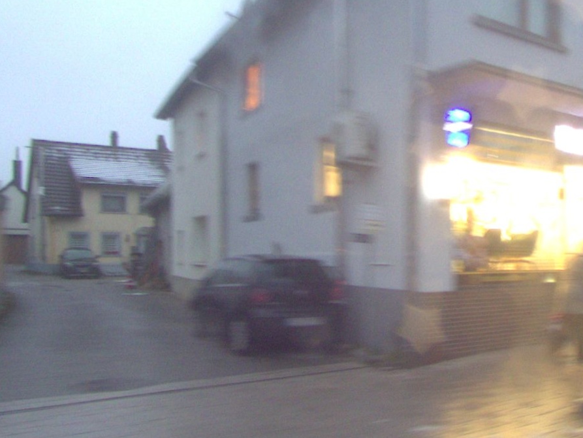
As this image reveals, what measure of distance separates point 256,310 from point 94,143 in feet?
119

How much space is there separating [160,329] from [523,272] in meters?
6.82

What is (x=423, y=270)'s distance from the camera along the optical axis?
8.68m

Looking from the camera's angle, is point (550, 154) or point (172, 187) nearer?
point (550, 154)

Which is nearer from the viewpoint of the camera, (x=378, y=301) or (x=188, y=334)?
(x=378, y=301)

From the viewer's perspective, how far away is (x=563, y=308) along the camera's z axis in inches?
347

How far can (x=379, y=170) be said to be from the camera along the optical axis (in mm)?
9992

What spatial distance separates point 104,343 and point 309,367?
399 cm

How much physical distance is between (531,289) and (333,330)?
10.4 feet

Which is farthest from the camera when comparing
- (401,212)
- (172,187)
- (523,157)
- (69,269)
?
(69,269)

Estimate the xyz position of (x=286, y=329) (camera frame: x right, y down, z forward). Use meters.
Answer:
(-0.06, 1.53, 9.30)

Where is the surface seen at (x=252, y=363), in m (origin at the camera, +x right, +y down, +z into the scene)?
(-0.51, 1.84, 8.55)

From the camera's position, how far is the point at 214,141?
716 inches

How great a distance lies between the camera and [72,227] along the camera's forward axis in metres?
38.2

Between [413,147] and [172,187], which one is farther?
[172,187]

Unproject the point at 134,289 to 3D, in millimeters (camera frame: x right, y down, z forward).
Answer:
(-5910, 2583, 25109)

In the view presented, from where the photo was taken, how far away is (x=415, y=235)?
8776 mm

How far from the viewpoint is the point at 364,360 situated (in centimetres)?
892

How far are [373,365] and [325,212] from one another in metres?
3.75

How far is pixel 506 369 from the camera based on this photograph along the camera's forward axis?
349 inches

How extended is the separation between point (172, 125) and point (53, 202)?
16.6 metres

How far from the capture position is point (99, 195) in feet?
128

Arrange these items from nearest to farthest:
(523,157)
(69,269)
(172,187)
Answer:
(523,157), (172,187), (69,269)
